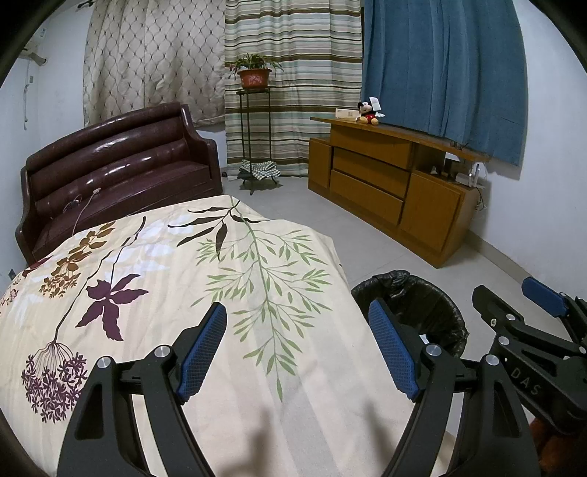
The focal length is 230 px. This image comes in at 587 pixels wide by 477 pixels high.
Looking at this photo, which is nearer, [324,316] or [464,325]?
[324,316]

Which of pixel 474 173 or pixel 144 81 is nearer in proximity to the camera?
pixel 474 173

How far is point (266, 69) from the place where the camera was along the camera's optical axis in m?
1.507

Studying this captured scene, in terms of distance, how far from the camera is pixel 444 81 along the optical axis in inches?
41.57

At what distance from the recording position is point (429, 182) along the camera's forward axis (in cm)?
102.7

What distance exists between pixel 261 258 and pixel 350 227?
129.4cm

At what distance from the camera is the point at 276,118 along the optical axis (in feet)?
6.602

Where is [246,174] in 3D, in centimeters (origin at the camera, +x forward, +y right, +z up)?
(202.5, -44.1, 59.9)

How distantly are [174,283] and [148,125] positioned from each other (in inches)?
86.65

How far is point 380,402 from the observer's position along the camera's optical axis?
147 millimetres

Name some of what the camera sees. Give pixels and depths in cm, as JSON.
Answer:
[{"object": "floral bedspread", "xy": [165, 276], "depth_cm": 28.1}, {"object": "bin", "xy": [434, 298], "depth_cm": 38.6}]

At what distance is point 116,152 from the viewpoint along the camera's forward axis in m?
1.481

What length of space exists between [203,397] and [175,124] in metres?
2.369

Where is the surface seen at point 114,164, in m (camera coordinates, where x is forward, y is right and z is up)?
(1.488, -1.615, 0.686)

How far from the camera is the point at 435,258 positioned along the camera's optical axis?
1.143m

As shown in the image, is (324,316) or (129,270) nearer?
(324,316)

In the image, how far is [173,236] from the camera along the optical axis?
1.261ft

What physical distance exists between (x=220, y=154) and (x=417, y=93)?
204.8 cm
